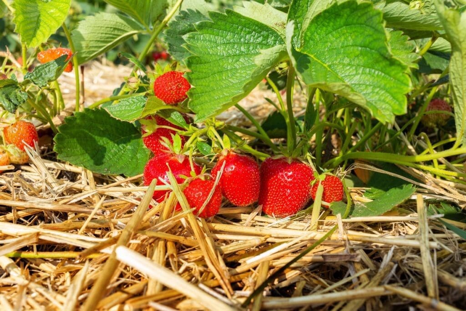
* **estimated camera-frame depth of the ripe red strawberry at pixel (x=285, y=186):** 15.6 inches
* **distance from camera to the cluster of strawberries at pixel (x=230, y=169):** 15.1 inches
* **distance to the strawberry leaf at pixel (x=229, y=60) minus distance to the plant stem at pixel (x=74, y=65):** -4.0 inches
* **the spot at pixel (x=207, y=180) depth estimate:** 15.0 inches
